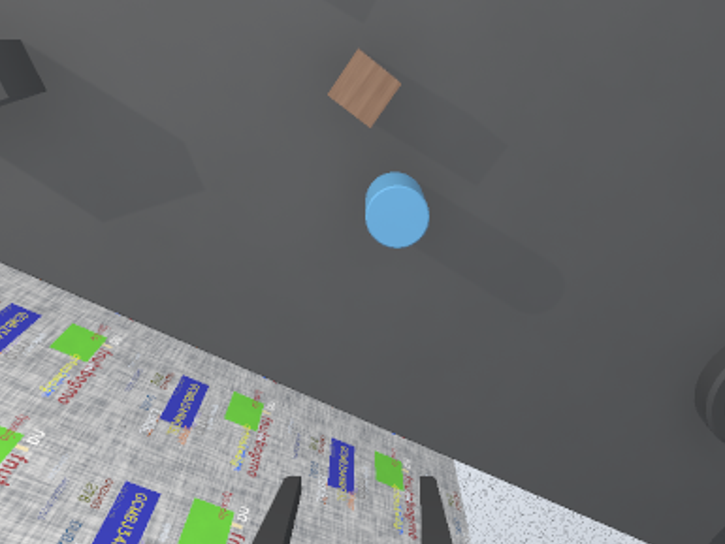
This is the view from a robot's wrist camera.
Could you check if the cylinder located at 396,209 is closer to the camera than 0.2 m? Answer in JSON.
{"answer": false}
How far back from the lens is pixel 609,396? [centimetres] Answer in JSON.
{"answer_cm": 43.6}
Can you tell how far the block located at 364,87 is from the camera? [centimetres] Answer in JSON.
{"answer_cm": 34.1}
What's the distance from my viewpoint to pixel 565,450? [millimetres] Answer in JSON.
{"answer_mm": 453}
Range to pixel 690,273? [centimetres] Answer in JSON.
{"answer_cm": 40.4}
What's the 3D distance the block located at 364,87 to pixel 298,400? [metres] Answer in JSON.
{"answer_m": 0.715}
